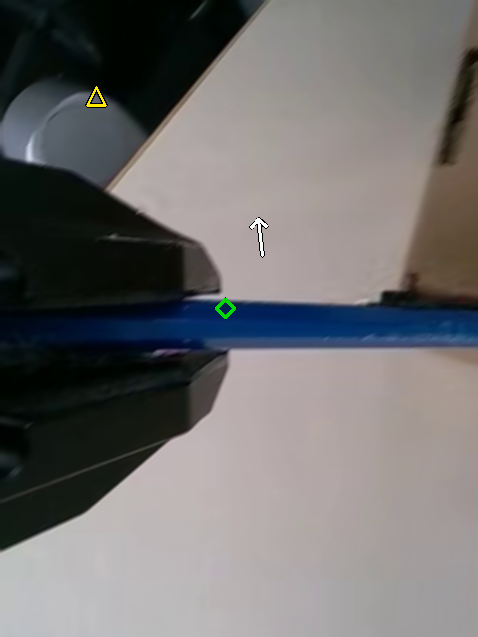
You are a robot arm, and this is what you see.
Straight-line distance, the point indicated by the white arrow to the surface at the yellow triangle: 19.8 cm.
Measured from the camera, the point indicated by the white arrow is 21.5 cm away.
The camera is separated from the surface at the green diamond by 8.2 cm.
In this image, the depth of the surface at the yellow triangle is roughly 35.3 cm.
